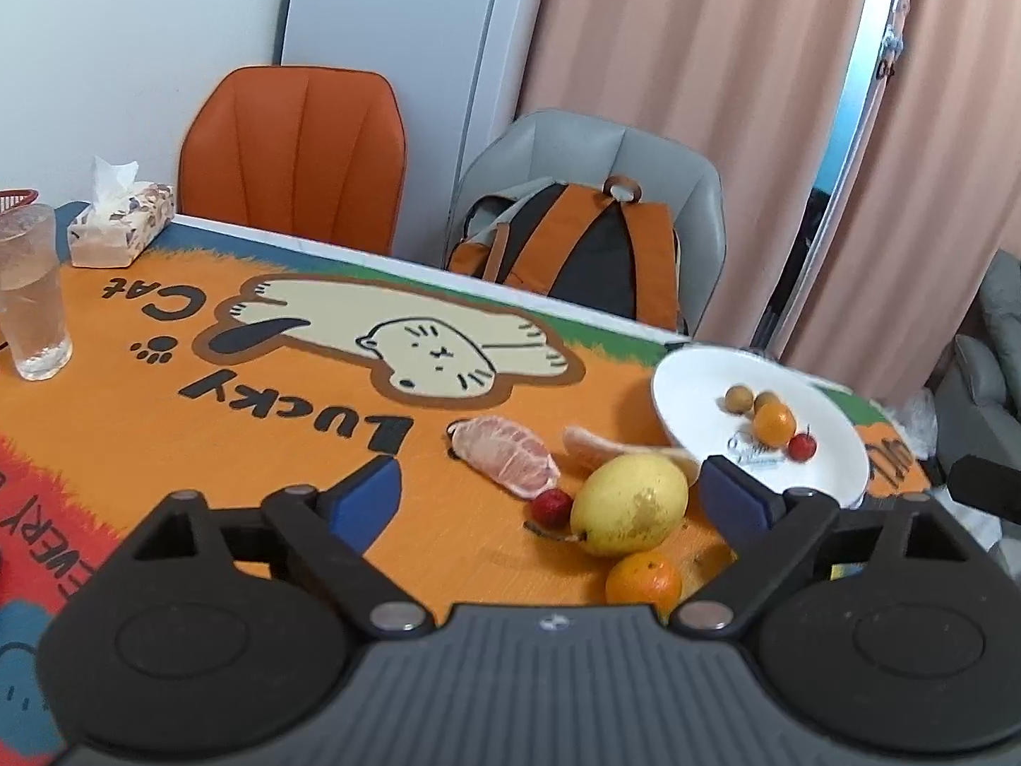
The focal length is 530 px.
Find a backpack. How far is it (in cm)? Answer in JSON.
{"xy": [601, 249], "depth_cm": 79.5}
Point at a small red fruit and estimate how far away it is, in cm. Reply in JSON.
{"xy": [802, 447], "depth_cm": 41.5}
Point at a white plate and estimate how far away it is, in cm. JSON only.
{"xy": [692, 380], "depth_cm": 45.9}
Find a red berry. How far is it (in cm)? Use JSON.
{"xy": [551, 508], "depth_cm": 30.9}
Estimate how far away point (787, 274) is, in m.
1.671
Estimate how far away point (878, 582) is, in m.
0.060
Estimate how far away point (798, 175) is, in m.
1.455
